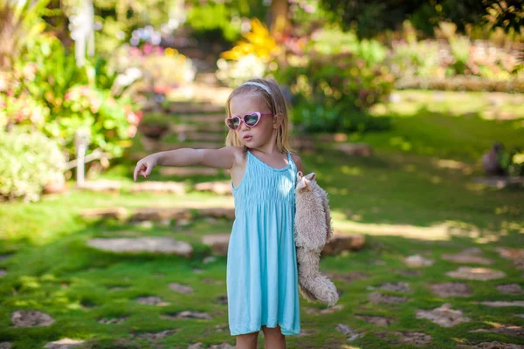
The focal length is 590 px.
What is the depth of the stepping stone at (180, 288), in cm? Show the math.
Endpoints: (168, 285), (192, 291)
True size ≈ 18.7 cm
Size in the image = √((192 - 168)² + (291 - 285)²) = 25 px
Depth = focal length × true size / size in the image = 590 × 18.7 / 25 = 441.3 cm
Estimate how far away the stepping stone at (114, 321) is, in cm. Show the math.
Endpoints: (97, 321), (126, 319)
True size ≈ 17.6 cm
Size in the image = √((126 - 97)² + (321 - 319)²) = 29 px
Depth = focal length × true size / size in the image = 590 × 17.6 / 29 = 358.1 cm
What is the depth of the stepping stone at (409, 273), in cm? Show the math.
Endpoints: (395, 272), (420, 272)
True size ≈ 19.9 cm
Size in the image = 420 - 395 = 25 px
Depth = focal length × true size / size in the image = 590 × 19.9 / 25 = 469.6 cm
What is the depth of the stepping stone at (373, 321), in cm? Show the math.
Endpoints: (356, 316), (390, 321)
True size ≈ 21.2 cm
Size in the image = √((390 - 356)² + (321 - 316)²) = 34 px
Depth = focal length × true size / size in the image = 590 × 21.2 / 34 = 367.9 cm
